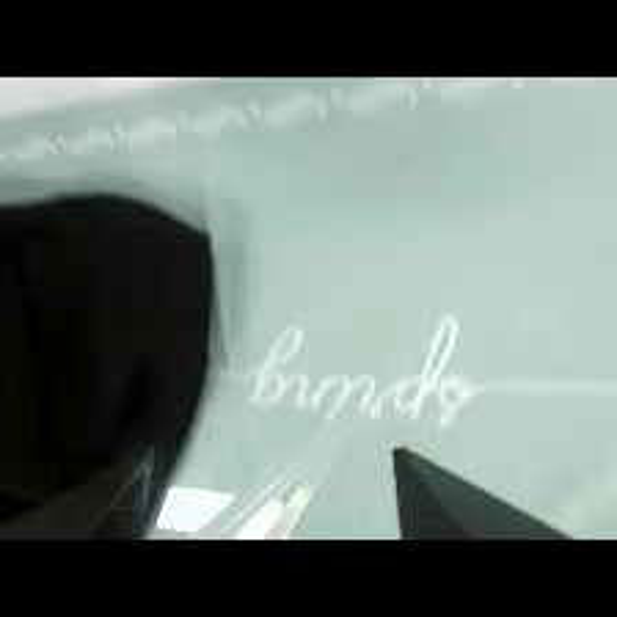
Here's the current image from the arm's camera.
Depth reading at pixel <571, 235>, in inches?
8.8
the depth at pixel <92, 513>, in inches?
5.7
Is pixel <241, 312> at a shallower depth than pixel <563, 378>? Reply YES or NO.
NO
How far into the scene is pixel <450, 375>, counting from the camera, in inches?
10.2
How far are pixel <450, 375> and pixel <351, 420> from each other, in inches?
2.0
How far from the camera would you say pixel <133, 174> is, in inches?
12.0
Report the depth value at pixel <351, 420>. Report lengths in inches.
11.3
Distance between pixel <241, 312> and pixel <92, 513> please
Report lengths in inches.
6.4
